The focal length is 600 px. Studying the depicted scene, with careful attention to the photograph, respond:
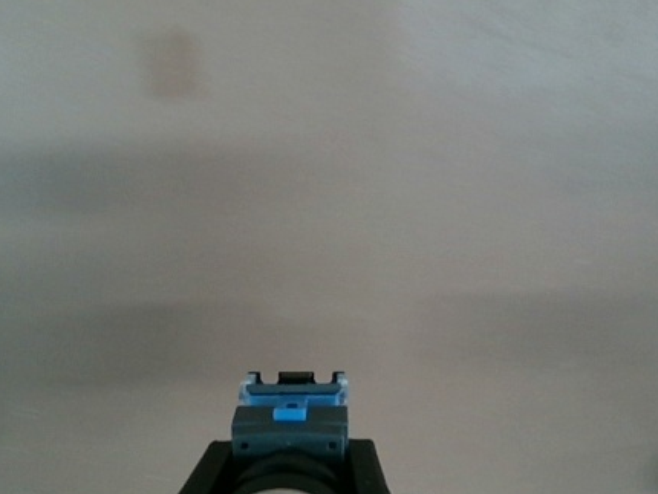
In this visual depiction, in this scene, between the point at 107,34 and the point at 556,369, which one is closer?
the point at 107,34

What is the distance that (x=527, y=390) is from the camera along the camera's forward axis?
306 mm

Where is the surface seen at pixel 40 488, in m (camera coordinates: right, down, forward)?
(-0.155, 0.130, 0.316)

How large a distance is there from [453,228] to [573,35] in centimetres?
10.0

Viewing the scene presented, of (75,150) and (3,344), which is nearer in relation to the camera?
(75,150)

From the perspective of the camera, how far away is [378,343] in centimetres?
29.8

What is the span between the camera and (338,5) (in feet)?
0.846

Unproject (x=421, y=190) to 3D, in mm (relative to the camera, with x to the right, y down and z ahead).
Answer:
(43, -27, 279)

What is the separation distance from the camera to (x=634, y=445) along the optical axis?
0.315 meters

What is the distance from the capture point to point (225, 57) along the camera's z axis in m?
0.263

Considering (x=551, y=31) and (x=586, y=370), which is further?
(x=586, y=370)

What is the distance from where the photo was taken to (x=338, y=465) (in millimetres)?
136

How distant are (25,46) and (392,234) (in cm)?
18.5

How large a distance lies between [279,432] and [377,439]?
0.189 meters

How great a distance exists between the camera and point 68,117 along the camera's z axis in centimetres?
26.8

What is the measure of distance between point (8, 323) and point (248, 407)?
0.204m

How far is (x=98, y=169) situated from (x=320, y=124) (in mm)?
105

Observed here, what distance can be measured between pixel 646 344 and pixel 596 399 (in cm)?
3.8

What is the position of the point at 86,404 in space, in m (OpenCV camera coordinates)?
(-0.125, 0.081, 0.304)

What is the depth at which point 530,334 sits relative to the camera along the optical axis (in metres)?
0.298

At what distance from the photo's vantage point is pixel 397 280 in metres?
0.290
